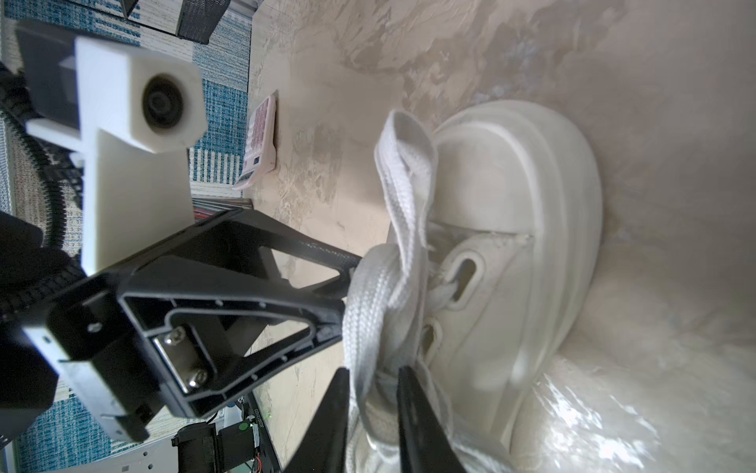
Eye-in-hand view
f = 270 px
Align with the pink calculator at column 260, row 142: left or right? Left
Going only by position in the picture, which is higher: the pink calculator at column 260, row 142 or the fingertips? The pink calculator at column 260, row 142
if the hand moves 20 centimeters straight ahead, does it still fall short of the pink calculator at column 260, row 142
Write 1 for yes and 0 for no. 1
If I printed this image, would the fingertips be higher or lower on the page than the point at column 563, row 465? Higher
